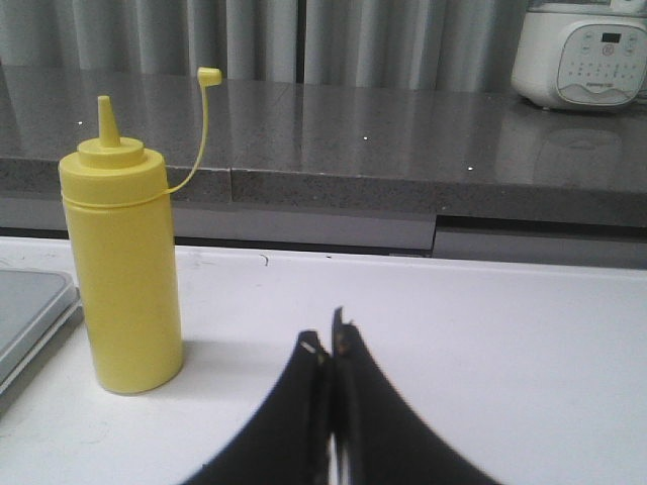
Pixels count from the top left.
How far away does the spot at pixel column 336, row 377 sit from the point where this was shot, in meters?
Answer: 0.091 m
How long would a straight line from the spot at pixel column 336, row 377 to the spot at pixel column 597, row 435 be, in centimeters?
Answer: 32.6 cm
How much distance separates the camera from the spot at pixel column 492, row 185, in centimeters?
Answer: 51.5 cm
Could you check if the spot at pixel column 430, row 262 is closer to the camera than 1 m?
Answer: Yep
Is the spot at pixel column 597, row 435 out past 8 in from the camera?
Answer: Yep
